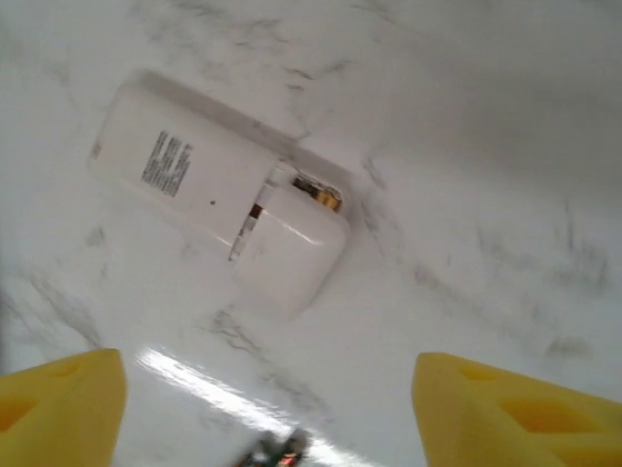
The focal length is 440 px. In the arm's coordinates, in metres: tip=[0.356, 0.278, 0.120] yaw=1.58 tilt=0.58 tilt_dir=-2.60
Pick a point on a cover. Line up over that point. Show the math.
Cover: at (289, 250)
Spot straight below the gripper: (345, 299)
Gap right in the image ~ -0.021 m
Gap up in the image ~ 0.021 m
Image right, in the arm's axes = (cos(yaw), sin(yaw)) = (cos(1.58), sin(1.58)) = (-0.009, 1.000)
Image up, in the arm's axes = (-sin(yaw), cos(yaw)) = (-1.000, -0.009)
Move = gap right * image right + gap up * image up = -0.021 * (-0.009, 1.000) + 0.021 * (-1.000, -0.009) = (-0.021, -0.021) m
Target = tip + move = (0.356, 0.278) + (-0.021, -0.021) = (0.335, 0.257) m
Length of the move = sqrt((-0.021)**2 + (-0.021)**2) = 0.030 m
Lined up before the move (within 0.02 m)? 0.030 >= 0.02, so no
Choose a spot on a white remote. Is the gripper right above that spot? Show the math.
White remote: at (202, 180)
Spot straight below the gripper: (345, 299)
Gap right in the image ~ -0.062 m
Gap up in the image ~ 0.053 m
Image right, in the arm's axes = (cos(yaw), sin(yaw)) = (cos(1.58), sin(1.58)) = (-0.009, 1.000)
Image up, in the arm's axes = (-sin(yaw), cos(yaw)) = (-1.000, -0.009)
Move = gap right * image right + gap up * image up = -0.062 * (-0.009, 1.000) + 0.053 * (-1.000, -0.009) = (-0.052, -0.062) m
Target = tip + move = (0.356, 0.278) + (-0.052, -0.062) = (0.304, 0.216) m
Length of the move = sqrt((-0.052)**2 + (-0.062)**2) = 0.081 m
Lined up (within 0.02 m)? 0.081 >= 0.02, so no
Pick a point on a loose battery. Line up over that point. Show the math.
Loose battery: at (277, 451)
Spot straight below the gripper: (345, 299)
Gap right in the image ~ -0.032 m
Gap up in the image ~ -0.073 m
Image right, in the arm's axes = (cos(yaw), sin(yaw)) = (cos(1.58), sin(1.58)) = (-0.009, 1.000)
Image up, in the arm's axes = (-sin(yaw), cos(yaw)) = (-1.000, -0.009)
Move = gap right * image right + gap up * image up = -0.032 * (-0.009, 1.000) + (-0.073) * (-1.000, -0.009) = (0.073, -0.031) m
Target = tip + move = (0.356, 0.278) + (0.073, -0.031) = (0.429, 0.247) m
Length of the move = sqrt(0.073**2 + (-0.031)**2) = 0.079 m
Lined up before the move (within 0.02 m)? 0.079 >= 0.02, so no
